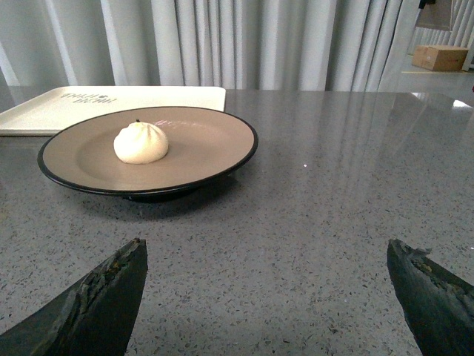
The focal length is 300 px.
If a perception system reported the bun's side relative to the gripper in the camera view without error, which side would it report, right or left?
left
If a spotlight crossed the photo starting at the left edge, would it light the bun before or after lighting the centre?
before
